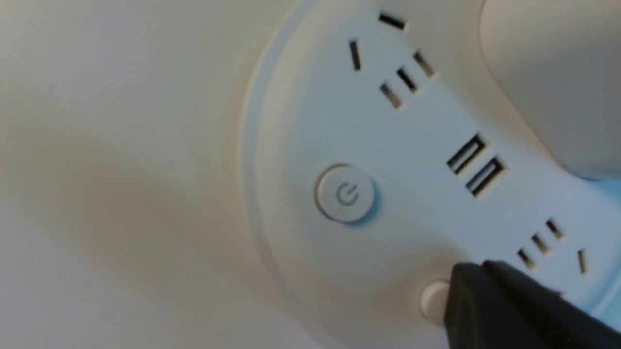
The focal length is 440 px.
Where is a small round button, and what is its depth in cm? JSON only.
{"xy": [431, 301], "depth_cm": 11.9}
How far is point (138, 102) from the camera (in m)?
0.131
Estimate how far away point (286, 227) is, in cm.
11.3
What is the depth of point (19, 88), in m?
0.124
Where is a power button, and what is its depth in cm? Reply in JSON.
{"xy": [346, 194], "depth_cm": 11.2}
